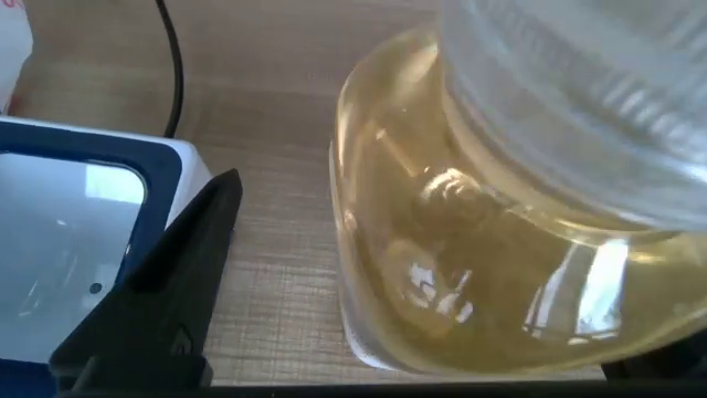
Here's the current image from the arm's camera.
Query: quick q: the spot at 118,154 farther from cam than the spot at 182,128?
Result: No.
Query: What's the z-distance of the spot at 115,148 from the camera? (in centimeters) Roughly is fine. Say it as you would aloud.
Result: Eleven centimetres.
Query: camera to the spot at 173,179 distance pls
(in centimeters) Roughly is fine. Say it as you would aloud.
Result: Eleven centimetres.
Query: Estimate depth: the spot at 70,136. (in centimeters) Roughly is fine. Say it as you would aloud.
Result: Twelve centimetres.
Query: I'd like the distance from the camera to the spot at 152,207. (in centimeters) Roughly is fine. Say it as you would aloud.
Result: Eleven centimetres.
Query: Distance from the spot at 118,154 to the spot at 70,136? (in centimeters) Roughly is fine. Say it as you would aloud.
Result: Two centimetres.
